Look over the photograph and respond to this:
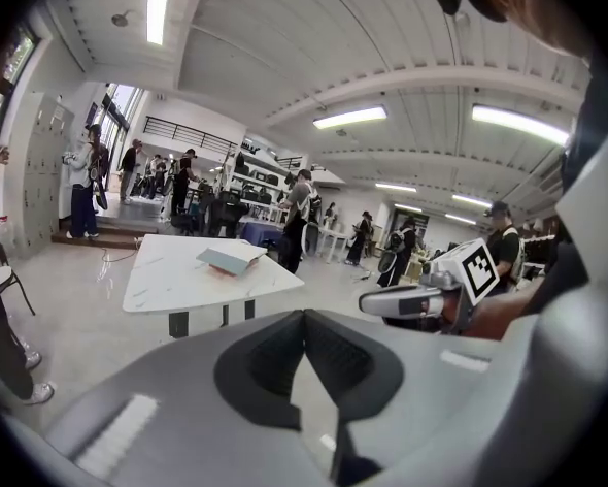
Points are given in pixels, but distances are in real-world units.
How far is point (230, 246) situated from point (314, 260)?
318.4 centimetres

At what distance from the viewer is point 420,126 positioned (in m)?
1.737

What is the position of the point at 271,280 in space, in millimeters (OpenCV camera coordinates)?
(-148, 169, 696)

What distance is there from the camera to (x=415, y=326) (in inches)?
7.29

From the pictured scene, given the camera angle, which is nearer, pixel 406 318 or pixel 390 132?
pixel 406 318

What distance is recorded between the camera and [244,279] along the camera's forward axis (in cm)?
63.3

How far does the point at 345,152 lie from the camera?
11.920 ft

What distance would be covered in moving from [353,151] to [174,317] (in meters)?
4.426

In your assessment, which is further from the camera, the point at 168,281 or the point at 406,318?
the point at 168,281

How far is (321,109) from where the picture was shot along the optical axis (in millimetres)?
2152

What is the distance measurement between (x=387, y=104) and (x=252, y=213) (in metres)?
3.865

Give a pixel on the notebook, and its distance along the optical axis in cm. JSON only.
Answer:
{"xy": [232, 258], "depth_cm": 59.9}

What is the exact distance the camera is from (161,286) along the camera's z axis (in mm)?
388

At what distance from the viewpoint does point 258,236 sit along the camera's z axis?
229.1cm

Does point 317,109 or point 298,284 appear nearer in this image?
point 298,284

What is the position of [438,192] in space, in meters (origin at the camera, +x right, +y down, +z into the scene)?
(4.217, -1.538, 3.857)

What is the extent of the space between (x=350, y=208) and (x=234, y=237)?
4206 mm

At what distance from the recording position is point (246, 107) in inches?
93.89
